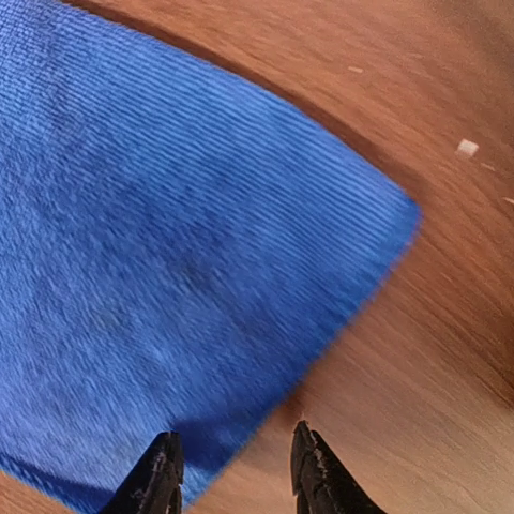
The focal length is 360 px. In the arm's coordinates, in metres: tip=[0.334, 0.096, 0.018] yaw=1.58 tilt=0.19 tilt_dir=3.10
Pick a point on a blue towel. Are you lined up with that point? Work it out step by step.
Blue towel: at (131, 243)
Where the gripper would land: (237, 432)
Offset right in the picture ≈ -0.025 m
Offset up in the picture ≈ 0.058 m
Picture right, in the arm's axes = (cos(yaw), sin(yaw)) = (cos(1.58), sin(1.58)) = (-0.009, 1.000)
Picture up, in the arm's axes = (-sin(yaw), cos(yaw)) = (-1.000, -0.009)
Move = offset right · picture right + offset up · picture up = -0.025 · (-0.009, 1.000) + 0.058 · (-1.000, -0.009) = (-0.058, -0.026) m
Target = tip + move = (0.334, 0.096) + (-0.058, -0.026) = (0.276, 0.070) m
Distance to move = √((-0.058)² + (-0.026)²) = 0.064 m
Lined up (within 0.02 m)? 0.064 ≥ 0.02, so no
